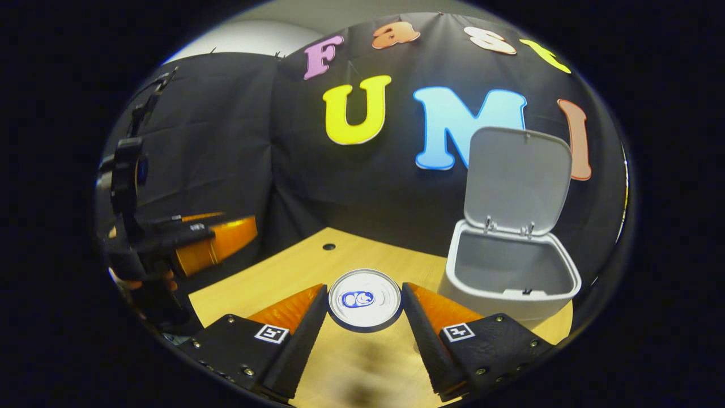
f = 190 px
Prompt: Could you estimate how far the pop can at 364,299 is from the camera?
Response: Roughly 12.6cm.

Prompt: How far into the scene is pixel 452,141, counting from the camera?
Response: Roughly 43.0cm.

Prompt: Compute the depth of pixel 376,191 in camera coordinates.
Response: Roughly 64.2cm from the viewpoint.

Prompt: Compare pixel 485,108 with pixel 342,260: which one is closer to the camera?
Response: Pixel 485,108 is the nearer one.

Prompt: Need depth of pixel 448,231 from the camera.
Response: It's about 55.0cm away.

